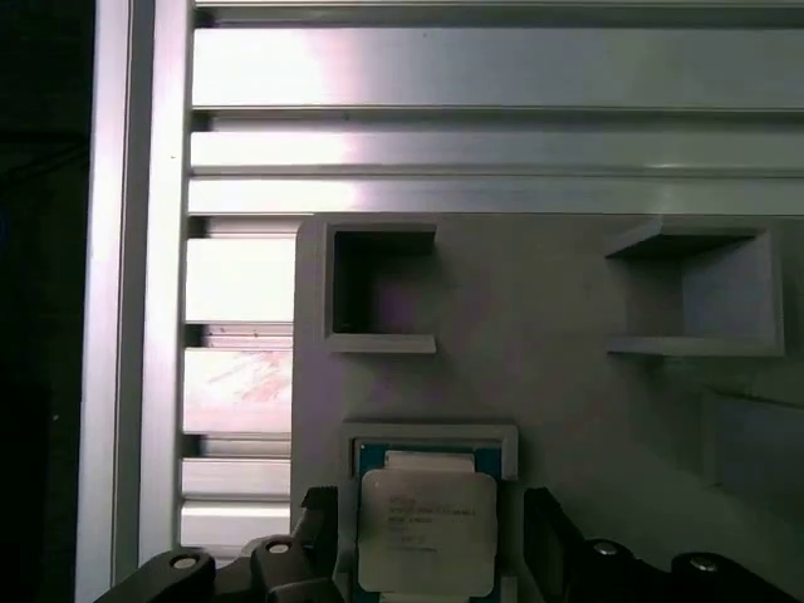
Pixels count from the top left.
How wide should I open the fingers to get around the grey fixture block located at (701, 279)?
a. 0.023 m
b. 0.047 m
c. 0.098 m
b
